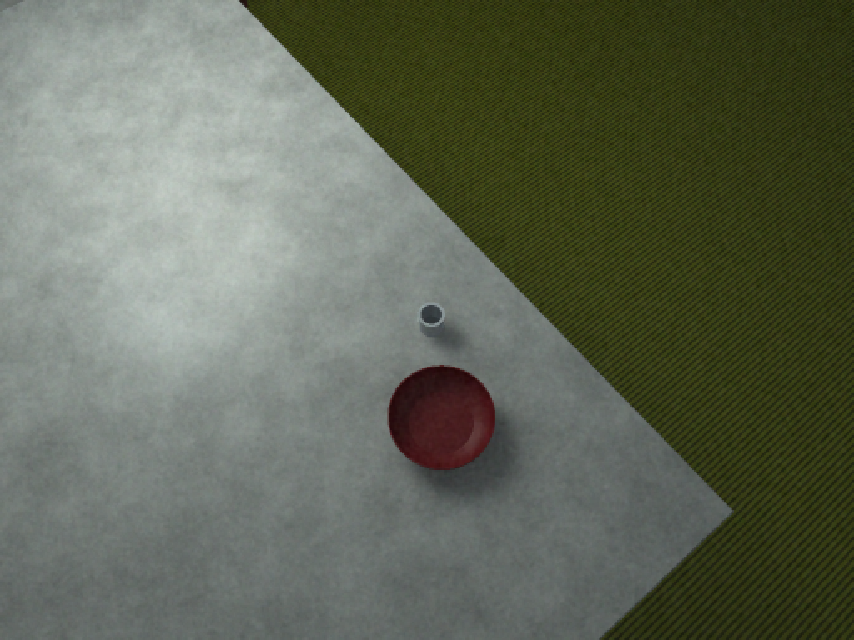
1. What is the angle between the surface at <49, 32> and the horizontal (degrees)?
0 deg
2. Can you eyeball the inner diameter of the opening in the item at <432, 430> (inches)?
5.0 inches
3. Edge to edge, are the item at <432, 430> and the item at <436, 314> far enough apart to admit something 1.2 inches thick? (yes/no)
Yes
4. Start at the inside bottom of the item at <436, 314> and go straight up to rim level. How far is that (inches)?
1.2 inches
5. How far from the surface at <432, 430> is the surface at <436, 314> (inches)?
6.3 inches
